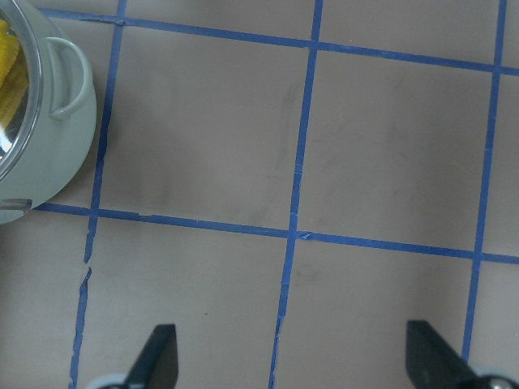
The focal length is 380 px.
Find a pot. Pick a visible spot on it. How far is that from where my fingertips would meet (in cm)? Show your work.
Where the fingertips would meet: pixel (289, 331), depth ≈ 16.0 cm
Pot: pixel (45, 139), depth ≈ 34.8 cm
Ahead = object depth - fingertip depth = 34.8 - 16.0 = 18.8 cm
Right of the fingertips ≈ -21.1 cm
Down from the fingertips ≈ -11.0 cm
Total distance = sqrt(ahead^2 + right^2 + down^2) = sqrt(18.8^2 + (-21.1)^2 + (-11.0)^2) = 30.3 cm
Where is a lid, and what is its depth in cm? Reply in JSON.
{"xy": [20, 68], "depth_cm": 41.1}
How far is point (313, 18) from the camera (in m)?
0.467
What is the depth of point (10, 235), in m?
0.459
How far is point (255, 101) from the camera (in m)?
0.466
